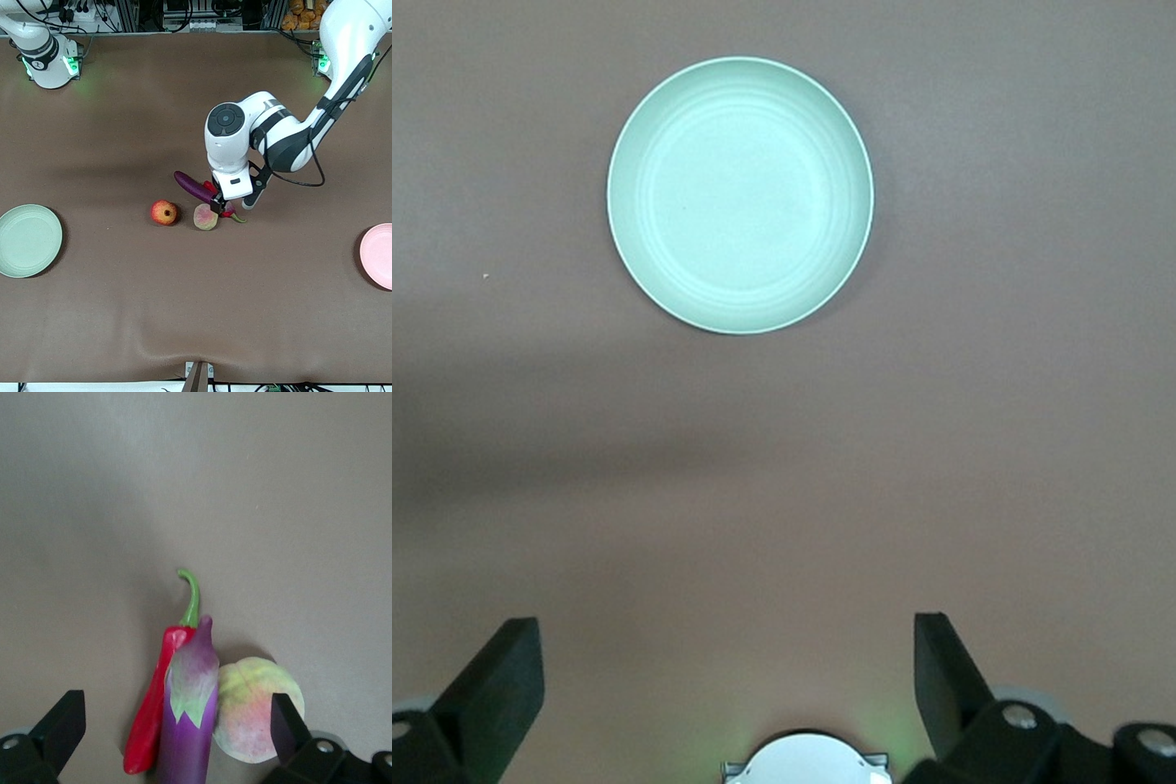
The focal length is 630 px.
estimated depth of the green plate at (738, 191) (cm) ... 54.9
camera range to the spot at (586, 666) (cm) ... 66.6
the spot at (495, 151) camera depth (cm) ... 54.3
the spot at (1078, 456) z distance from camera (cm) ... 61.7
farthest of the spot at (1165, 548) and the spot at (773, 236) ... spot at (1165, 548)
the spot at (400, 360) depth from viewpoint (cm) ... 58.4
